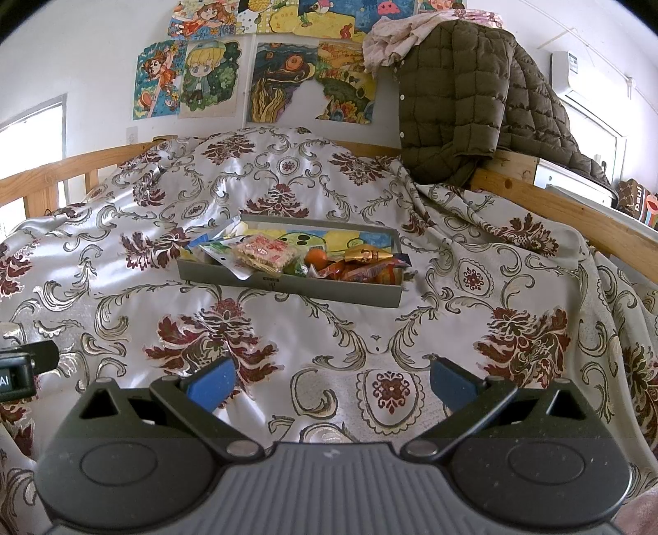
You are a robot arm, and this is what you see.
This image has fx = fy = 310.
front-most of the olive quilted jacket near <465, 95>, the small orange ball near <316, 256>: small orange ball
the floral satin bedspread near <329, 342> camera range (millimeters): 368
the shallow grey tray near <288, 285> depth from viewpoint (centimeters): 42.6
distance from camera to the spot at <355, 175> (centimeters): 80.9
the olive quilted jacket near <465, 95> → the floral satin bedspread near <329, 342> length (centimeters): 80.3
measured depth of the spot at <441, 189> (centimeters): 76.4
